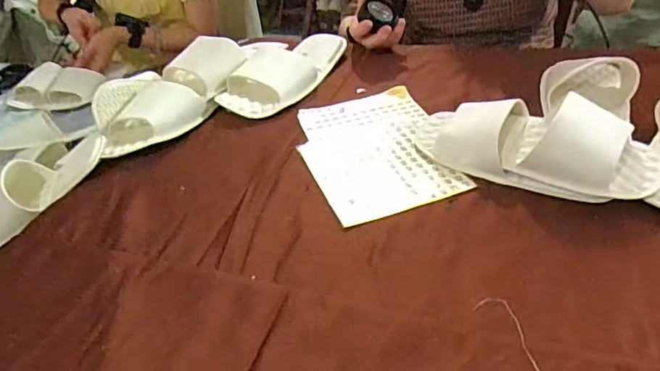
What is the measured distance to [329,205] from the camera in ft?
1.833

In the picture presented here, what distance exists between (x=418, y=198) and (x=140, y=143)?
37.3 centimetres

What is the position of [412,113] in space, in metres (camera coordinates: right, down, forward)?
(0.114, -0.100, 0.698)

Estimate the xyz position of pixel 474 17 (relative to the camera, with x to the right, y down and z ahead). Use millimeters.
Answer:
(290, -337, 1013)

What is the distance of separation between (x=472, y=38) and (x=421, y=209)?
0.617 m

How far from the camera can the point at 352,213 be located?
0.546m

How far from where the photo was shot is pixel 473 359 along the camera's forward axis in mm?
394

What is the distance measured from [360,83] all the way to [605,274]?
0.460 metres

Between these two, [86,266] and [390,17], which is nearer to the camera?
[86,266]

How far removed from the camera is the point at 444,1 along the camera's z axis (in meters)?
1.035

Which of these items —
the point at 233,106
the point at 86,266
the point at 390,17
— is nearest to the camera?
the point at 86,266

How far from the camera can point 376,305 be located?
446 mm

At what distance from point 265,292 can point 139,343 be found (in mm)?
116

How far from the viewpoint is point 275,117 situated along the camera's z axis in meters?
0.712

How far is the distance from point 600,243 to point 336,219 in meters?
0.256

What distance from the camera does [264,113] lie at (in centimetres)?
71.8

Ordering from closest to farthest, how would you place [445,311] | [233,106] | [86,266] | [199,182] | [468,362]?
[468,362] → [445,311] → [86,266] → [199,182] → [233,106]

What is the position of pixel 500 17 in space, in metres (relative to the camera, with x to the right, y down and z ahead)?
(0.332, -0.326, 0.982)

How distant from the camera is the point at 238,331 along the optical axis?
1.443ft

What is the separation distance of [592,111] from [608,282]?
176 mm

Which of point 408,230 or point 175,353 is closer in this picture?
point 175,353

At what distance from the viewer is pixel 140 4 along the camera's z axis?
3.803ft
